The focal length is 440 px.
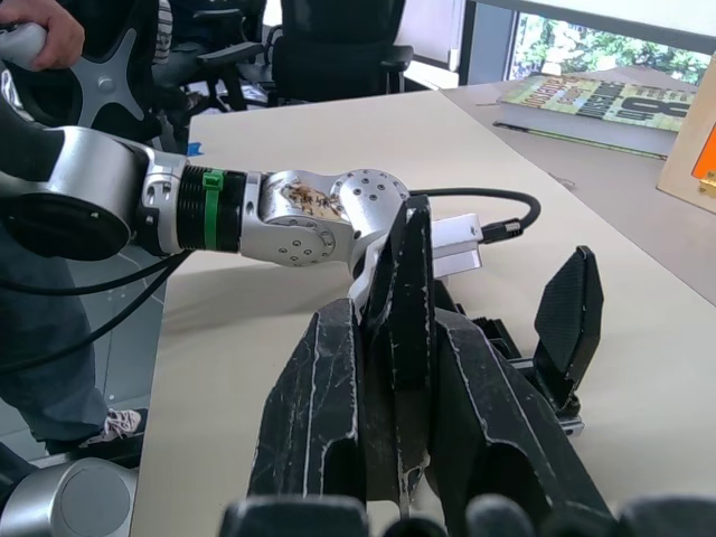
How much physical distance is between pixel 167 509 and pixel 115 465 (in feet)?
0.735

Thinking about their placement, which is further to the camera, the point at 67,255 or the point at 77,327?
the point at 77,327

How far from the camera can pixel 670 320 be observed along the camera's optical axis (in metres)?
0.303

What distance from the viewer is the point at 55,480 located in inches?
14.15

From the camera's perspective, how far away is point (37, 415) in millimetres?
858

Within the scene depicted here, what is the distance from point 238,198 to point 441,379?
0.725ft

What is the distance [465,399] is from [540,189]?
43.4 cm

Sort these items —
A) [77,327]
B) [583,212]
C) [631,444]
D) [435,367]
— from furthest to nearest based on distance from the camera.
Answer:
[77,327]
[583,212]
[631,444]
[435,367]

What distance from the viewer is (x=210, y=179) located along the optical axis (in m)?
0.264

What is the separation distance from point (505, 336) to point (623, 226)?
26.0 centimetres

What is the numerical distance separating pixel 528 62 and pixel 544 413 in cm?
173.7

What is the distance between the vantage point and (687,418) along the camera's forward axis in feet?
0.805

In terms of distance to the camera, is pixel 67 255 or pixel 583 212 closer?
pixel 67 255

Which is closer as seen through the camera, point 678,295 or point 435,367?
point 435,367

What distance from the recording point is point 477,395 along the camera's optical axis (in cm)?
6.3

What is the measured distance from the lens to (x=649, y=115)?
0.519 metres

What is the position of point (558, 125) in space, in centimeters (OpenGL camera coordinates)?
(24.5, 18.1, -54.9)

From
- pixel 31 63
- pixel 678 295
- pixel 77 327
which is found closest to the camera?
pixel 678 295

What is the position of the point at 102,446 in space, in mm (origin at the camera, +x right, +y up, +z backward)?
(-577, -389, -963)

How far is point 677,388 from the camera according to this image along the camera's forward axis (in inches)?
10.27

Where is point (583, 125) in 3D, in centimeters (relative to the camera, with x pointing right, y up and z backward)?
(26.8, 17.6, -53.3)

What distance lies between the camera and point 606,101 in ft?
1.848

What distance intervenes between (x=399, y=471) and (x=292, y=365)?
0.027 m
